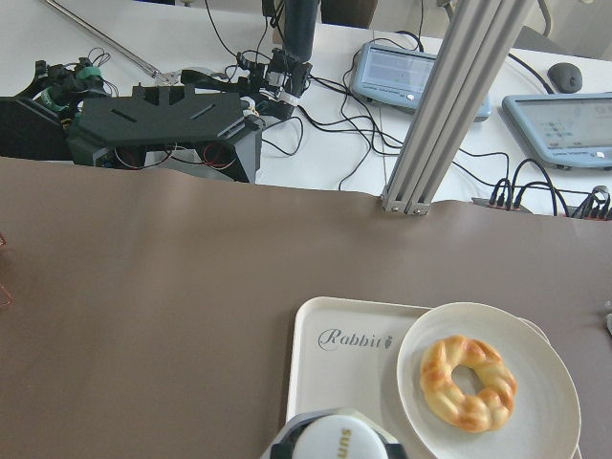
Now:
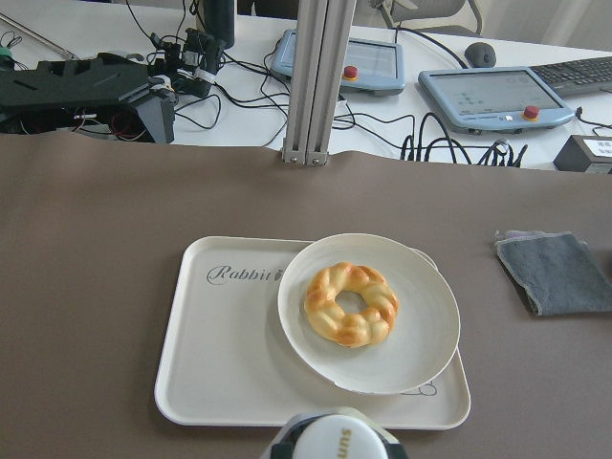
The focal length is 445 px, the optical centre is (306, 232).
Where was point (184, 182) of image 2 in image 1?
[286, 230]
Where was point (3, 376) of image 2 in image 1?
[133, 443]
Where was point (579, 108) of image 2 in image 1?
out of view
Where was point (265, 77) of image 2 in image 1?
[345, 97]
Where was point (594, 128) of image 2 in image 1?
out of view
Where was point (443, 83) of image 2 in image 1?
[529, 110]
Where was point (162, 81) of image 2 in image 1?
[247, 105]
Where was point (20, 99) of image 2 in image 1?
[122, 133]
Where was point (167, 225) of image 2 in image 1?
[274, 279]
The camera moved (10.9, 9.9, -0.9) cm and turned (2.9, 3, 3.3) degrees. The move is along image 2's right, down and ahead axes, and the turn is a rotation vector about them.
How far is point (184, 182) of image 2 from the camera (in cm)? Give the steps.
Same point in image 1: (286, 230)
Lens distortion: small
Without the rotation = (286, 230) rotated by (-2.9, -3, -3.3) degrees = (263, 254)
Shift in x = 263 - 184 = 79 px
Pixels from centre = 263 - 306 = -43 px
Depth = (focal length * move right - pixels from centre * move ahead) / shift = (445 * 10.9 - (-43) * (-0.9)) / 79 = (4850.5 - 38.7) / 79 = 4811.8 / 79 = 60.9 cm
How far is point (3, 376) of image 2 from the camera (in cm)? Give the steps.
Same point in image 1: (133, 443)
Lens distortion: small
Without the rotation = (133, 443) rotated by (-2.9, -3, -3.3) degrees = (114, 487)
Shift in x = 114 - 3 = 111 px
Pixels from centre = 114 - 306 = -192 px
Depth = (focal length * move right - pixels from centre * move ahead) / shift = (445 * 10.9 - (-192) * (-0.9)) / 111 = (4850.5 - 172.8) / 111 = 4677.7 / 111 = 42.1 cm
